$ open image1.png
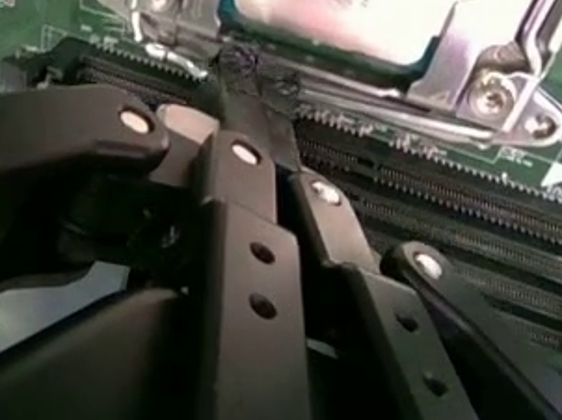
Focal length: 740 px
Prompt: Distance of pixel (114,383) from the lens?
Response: About 7.3 centimeters.

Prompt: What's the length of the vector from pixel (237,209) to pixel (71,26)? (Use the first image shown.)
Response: About 8.8 centimeters.

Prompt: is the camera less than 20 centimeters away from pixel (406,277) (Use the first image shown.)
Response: Yes.

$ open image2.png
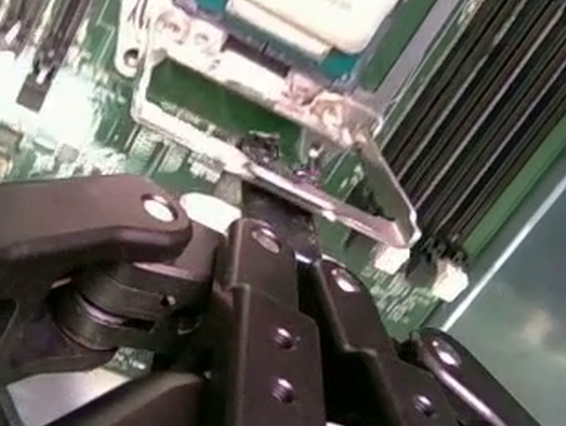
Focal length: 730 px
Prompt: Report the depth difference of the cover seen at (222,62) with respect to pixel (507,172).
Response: About -2.9 centimeters.

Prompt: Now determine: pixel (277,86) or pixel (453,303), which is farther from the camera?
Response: Pixel (453,303).

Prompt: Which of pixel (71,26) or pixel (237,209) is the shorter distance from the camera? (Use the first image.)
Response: Pixel (237,209).

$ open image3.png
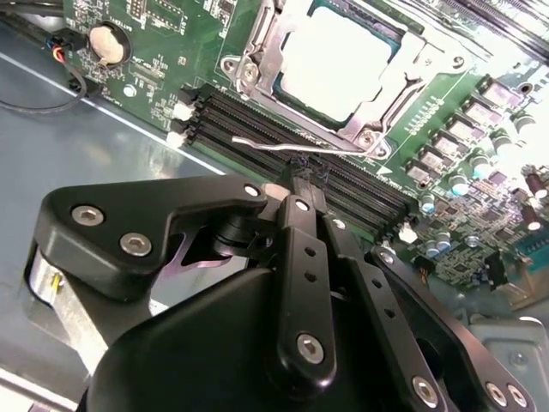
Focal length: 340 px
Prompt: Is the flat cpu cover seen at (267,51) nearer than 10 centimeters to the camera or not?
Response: No.

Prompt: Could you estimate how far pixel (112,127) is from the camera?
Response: About 20.8 centimeters.

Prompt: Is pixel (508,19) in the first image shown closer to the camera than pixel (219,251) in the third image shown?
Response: No.

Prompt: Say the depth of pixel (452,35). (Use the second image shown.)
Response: About 19.4 centimeters.

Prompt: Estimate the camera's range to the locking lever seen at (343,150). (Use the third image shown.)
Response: About 19.0 centimeters.

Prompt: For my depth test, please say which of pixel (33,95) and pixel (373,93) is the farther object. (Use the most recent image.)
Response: Pixel (33,95).

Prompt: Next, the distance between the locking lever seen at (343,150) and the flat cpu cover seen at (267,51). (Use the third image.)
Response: About 6.6 centimeters.

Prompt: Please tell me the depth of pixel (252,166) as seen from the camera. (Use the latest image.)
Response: About 21.6 centimeters.

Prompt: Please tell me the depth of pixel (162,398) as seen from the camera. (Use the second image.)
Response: About 8.2 centimeters.

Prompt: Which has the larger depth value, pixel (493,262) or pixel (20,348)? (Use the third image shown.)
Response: Pixel (493,262).

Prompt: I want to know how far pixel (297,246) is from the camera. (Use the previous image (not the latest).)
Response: About 13.8 centimeters.

